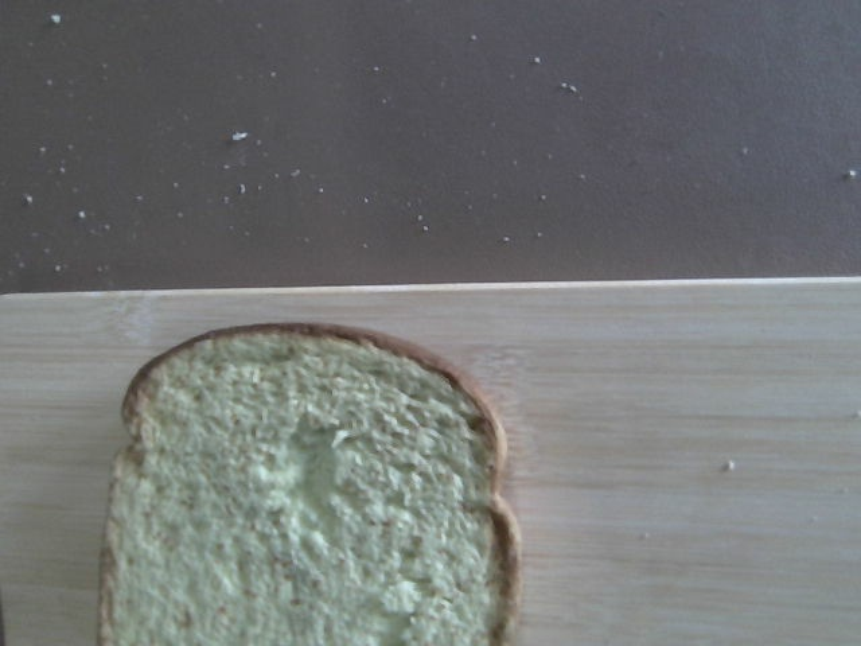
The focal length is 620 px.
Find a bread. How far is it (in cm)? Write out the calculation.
Location: (306, 485)
Endpoints: (112, 485), (498, 485)
Size in pixels = 498 − 112 = 386 px
Actual size ≈ 10.5 cm
Distance = focal length × actual size ÷ size in pixels = 620 × 10.5 ÷ 386 = 16.9 cm
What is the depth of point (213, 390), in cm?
16.6
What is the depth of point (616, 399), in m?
0.168
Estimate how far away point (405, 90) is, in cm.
19.4
